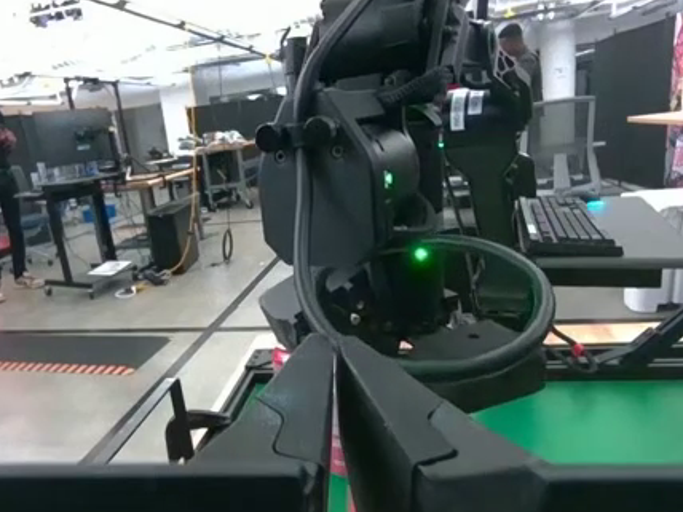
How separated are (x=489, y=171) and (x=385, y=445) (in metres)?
0.50

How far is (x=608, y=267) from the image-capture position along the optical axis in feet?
3.09

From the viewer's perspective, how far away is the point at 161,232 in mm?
4385

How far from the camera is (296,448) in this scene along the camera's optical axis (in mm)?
60

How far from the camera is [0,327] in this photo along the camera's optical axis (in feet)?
11.50

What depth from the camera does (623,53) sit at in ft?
14.80

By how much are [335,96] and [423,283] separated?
115 millimetres

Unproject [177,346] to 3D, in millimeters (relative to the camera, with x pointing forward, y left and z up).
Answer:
(2985, 976, -542)

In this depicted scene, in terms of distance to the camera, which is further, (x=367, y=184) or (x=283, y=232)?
(x=283, y=232)

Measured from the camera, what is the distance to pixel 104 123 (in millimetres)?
3988

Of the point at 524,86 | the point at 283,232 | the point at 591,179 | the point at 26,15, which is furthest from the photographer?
the point at 26,15

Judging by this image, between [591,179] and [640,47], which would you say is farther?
[640,47]

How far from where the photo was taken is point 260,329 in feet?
10.38

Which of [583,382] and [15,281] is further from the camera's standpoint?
[15,281]

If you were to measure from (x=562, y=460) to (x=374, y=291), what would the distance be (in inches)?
15.19

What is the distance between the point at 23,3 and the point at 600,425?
242.30 inches

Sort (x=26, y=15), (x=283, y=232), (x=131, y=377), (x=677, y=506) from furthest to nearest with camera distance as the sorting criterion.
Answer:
(x=26, y=15) > (x=131, y=377) > (x=283, y=232) > (x=677, y=506)

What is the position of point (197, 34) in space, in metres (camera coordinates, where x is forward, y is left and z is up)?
(5.279, 1.509, 2.311)

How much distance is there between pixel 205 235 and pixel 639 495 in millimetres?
5483

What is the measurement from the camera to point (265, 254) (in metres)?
4.78

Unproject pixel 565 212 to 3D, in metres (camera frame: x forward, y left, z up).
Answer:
(1.242, -0.507, 0.098)

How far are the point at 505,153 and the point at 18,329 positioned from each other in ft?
12.70

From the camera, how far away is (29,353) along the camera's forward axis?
119.58 inches
